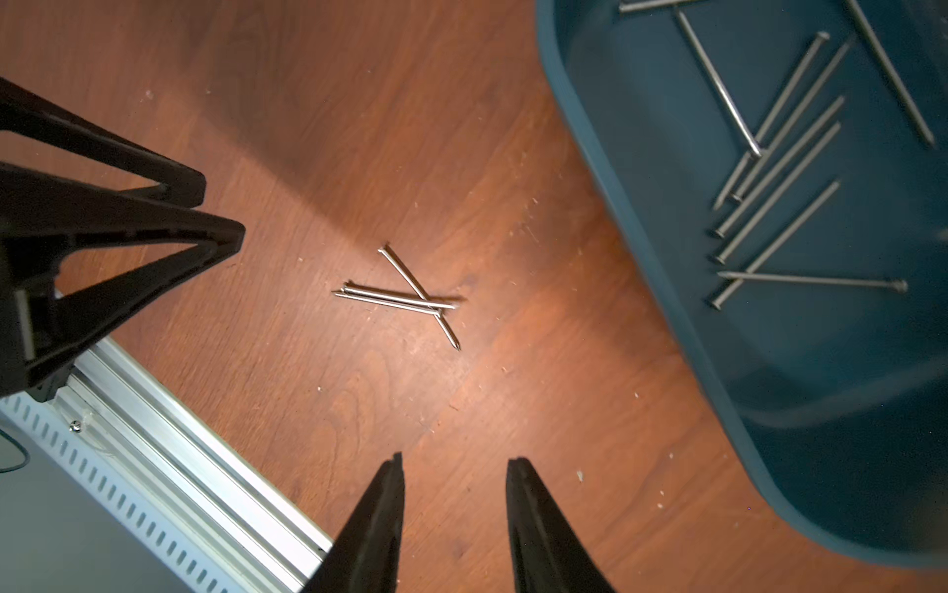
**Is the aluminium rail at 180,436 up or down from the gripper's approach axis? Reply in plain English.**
In the gripper frame, pointing straight at the aluminium rail at 180,436 requires the gripper to move down.

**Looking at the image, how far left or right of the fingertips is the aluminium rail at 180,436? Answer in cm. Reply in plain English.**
Roughly 21.8 centimetres left for the aluminium rail at 180,436.

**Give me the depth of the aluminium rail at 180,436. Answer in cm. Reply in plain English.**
About 25.5 centimetres from the camera.

